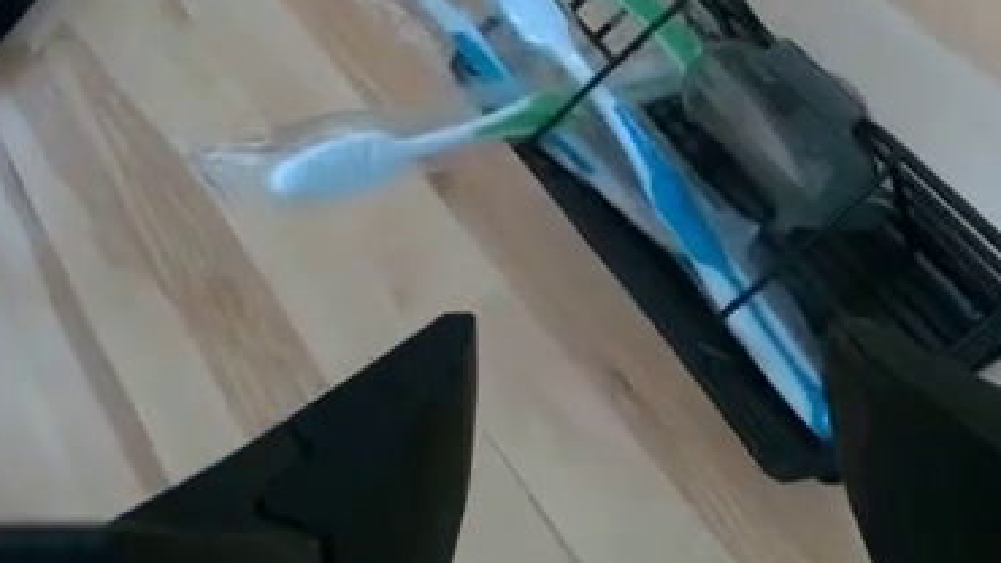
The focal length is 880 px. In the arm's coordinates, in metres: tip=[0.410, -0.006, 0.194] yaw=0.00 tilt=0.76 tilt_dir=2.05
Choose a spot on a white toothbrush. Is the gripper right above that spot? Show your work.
White toothbrush: pixel (528, 6)
Spot straight below the gripper: (850, 429)
Gap right in the image ≈ -0.063 m
Gap up in the image ≈ 0.109 m
Image right, in the arm's axes = (cos(yaw), sin(yaw)) = (cos(0.00), sin(0.00)) = (1.000, 0.000)
Image up, in the arm's axes = (-sin(yaw), cos(yaw)) = (0.000, 1.000)
Move = gap right · image right + gap up · image up = -0.063 · (1.000, 0.000) + 0.109 · (0.000, 1.000) = (-0.063, 0.109) m
New position = tip + move = (0.410, -0.006) + (-0.063, 0.109) = (0.347, 0.103) m
Distance to move = √((-0.063)² + 0.109²) = 0.126 m
Lined up (within 0.02 m)? 0.126 ≥ 0.02, so no
